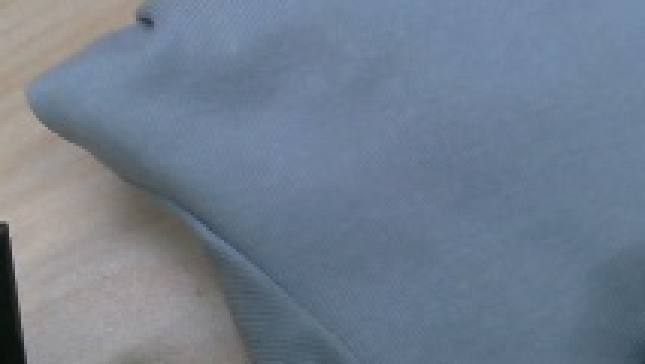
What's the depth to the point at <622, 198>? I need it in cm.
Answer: 10.2 centimeters
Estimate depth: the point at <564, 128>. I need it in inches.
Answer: 4.2 inches
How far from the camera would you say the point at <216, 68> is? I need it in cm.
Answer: 10.7 centimeters
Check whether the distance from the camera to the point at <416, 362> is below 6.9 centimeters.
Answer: nope
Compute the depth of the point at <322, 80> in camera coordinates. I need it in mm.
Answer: 108 millimeters
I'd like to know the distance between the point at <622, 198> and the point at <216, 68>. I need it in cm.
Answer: 6.6 centimeters
